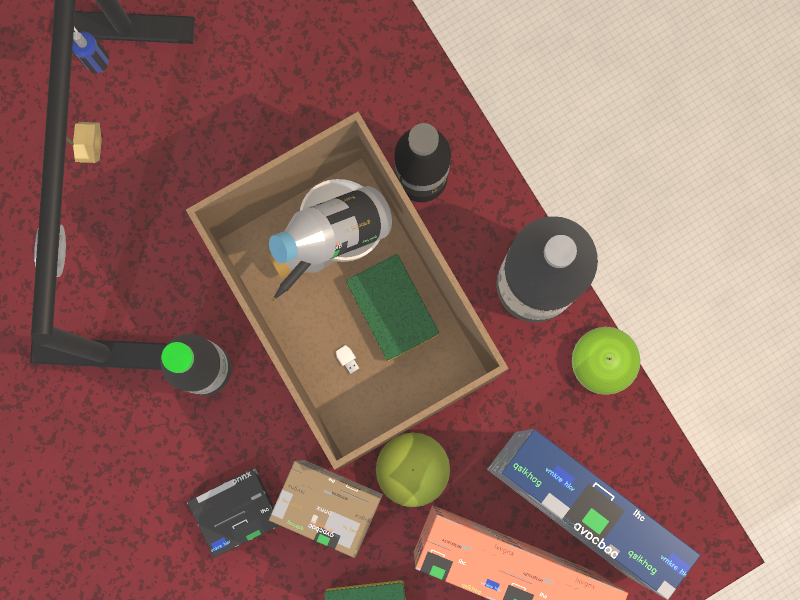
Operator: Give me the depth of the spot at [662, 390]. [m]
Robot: 2.57
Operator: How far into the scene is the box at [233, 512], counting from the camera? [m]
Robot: 1.81
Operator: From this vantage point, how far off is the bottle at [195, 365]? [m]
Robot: 1.66
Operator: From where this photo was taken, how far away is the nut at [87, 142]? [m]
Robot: 1.64
